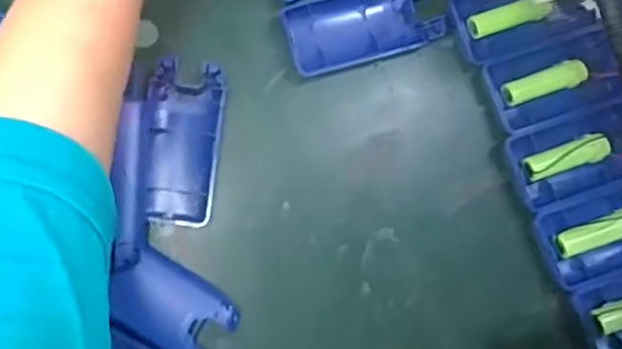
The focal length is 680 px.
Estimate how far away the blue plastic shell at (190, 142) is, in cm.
40.4
